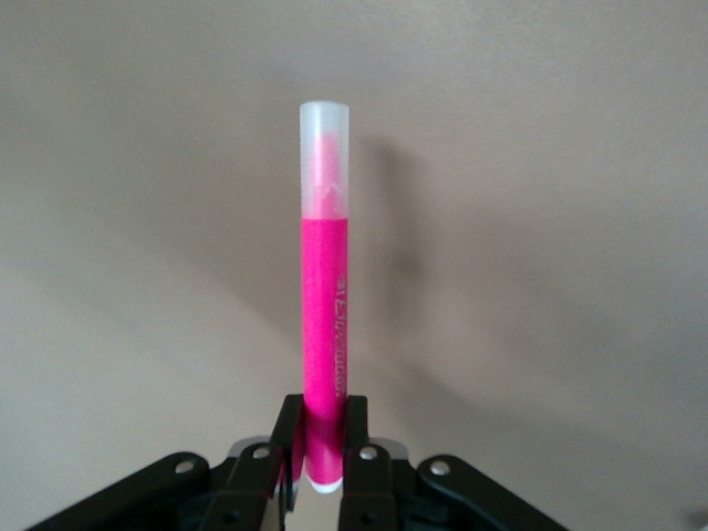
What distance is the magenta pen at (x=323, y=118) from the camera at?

The camera sees the magenta pen at (x=323, y=118) at a depth of 5.1 in.

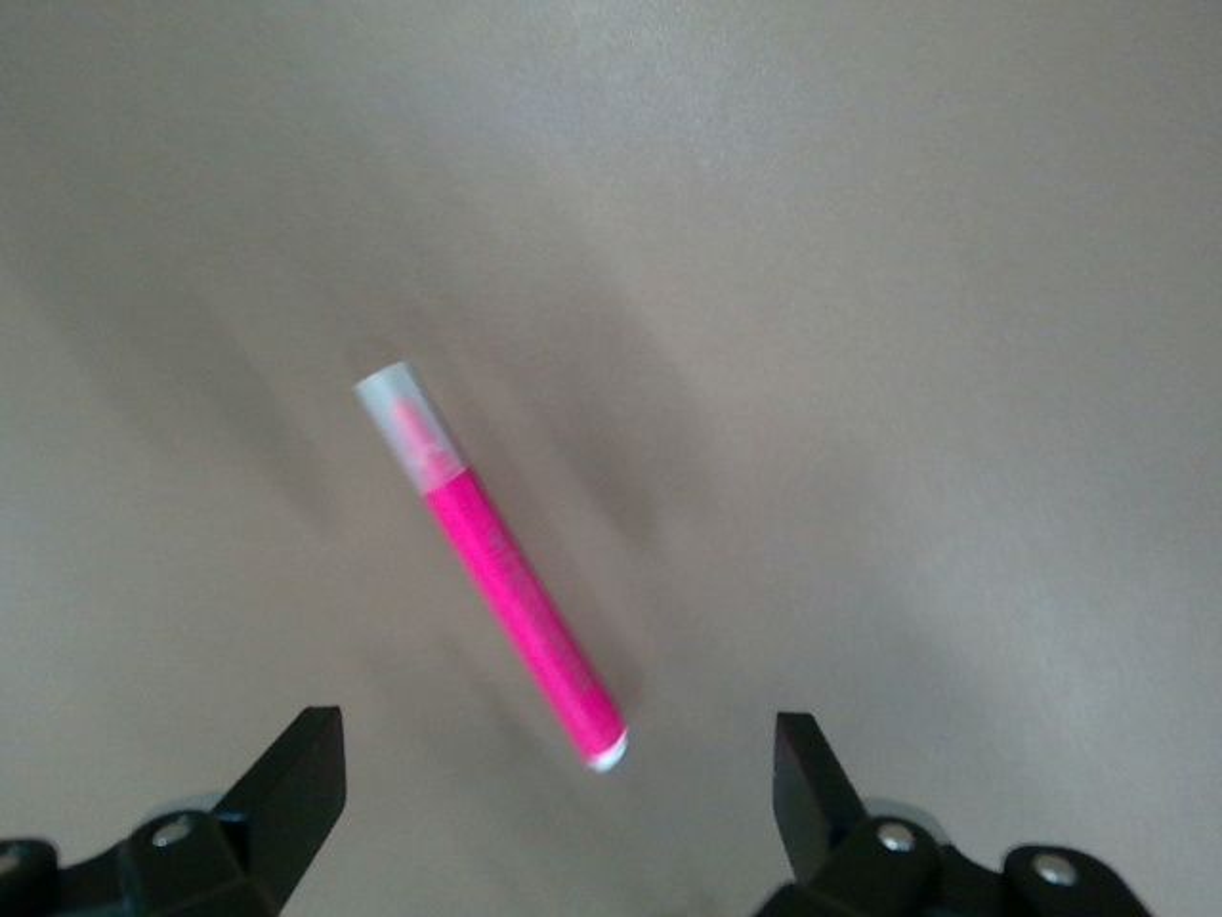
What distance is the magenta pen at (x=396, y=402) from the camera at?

The camera sees the magenta pen at (x=396, y=402) at a depth of 7.9 in.

